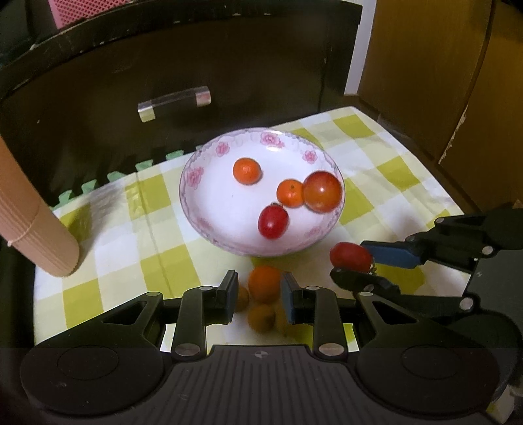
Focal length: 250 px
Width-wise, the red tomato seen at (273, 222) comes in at 0.029 meters.
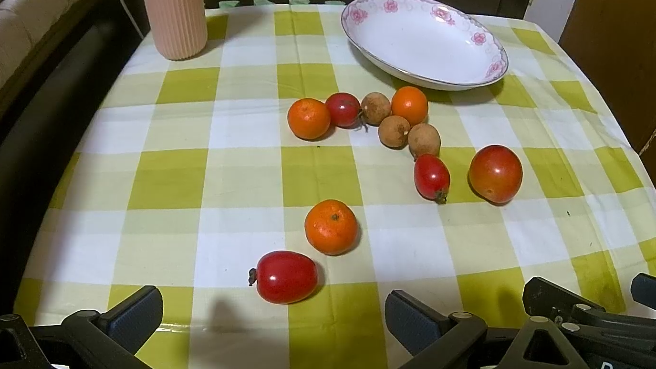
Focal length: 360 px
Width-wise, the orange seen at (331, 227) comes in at 0.033 meters.
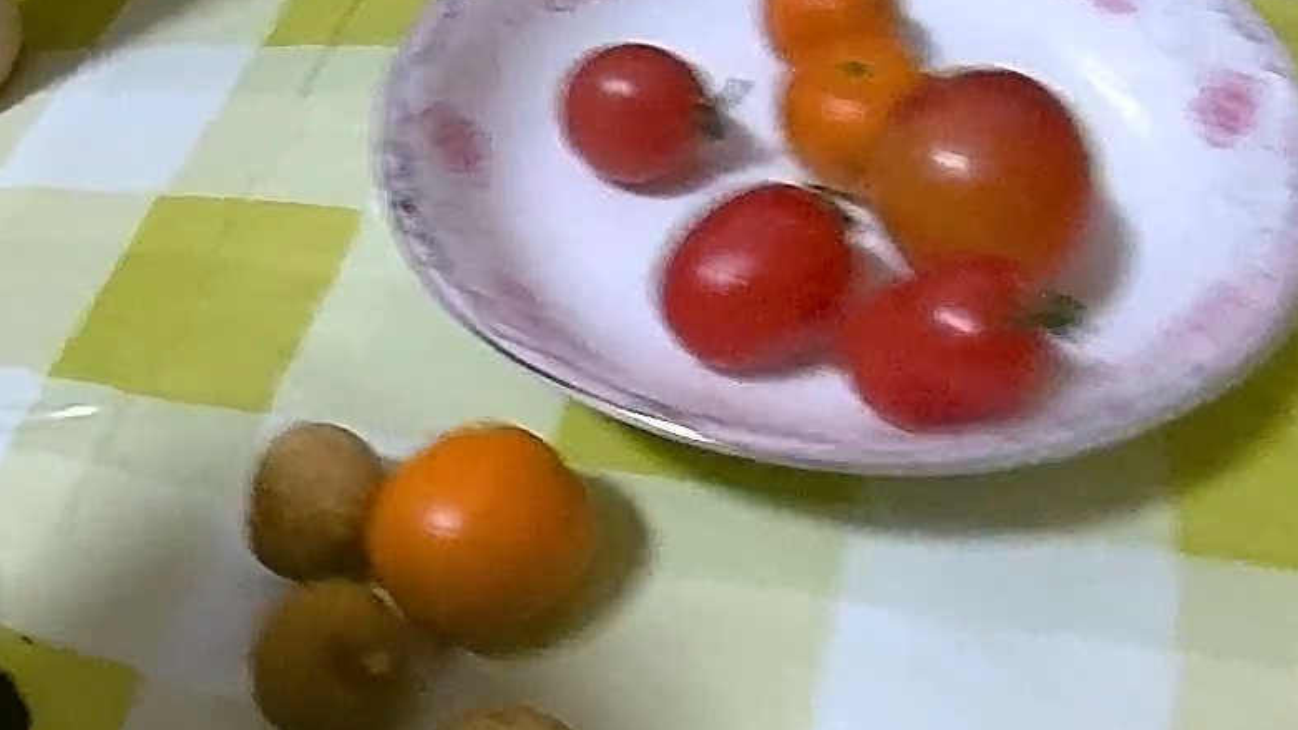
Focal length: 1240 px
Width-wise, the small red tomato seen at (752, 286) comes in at 0.033 meters.
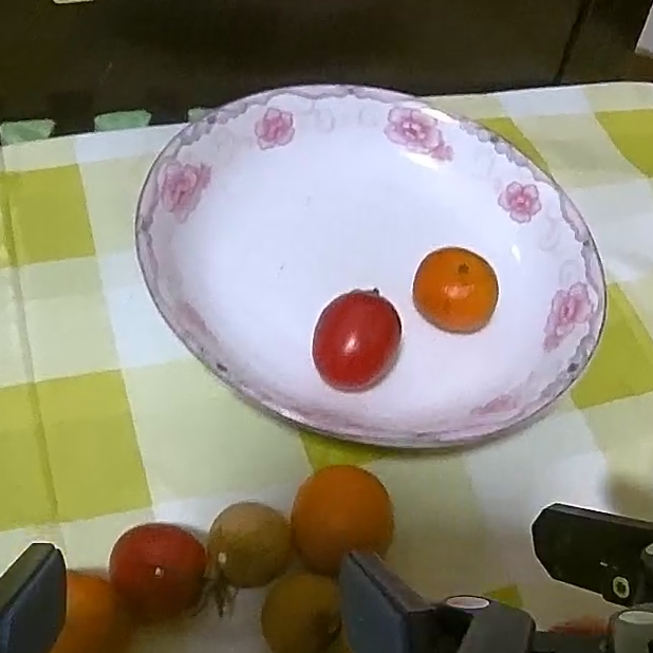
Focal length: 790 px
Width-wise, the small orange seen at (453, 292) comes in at 0.032 meters.
